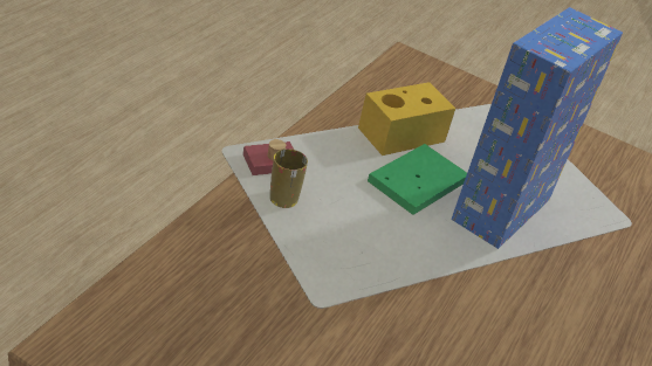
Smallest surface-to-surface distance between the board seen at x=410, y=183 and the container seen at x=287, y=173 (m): 0.097 metres
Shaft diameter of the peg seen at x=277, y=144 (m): 0.021 metres
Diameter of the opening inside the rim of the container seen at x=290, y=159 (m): 0.037 metres
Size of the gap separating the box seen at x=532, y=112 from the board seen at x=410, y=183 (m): 0.025 metres
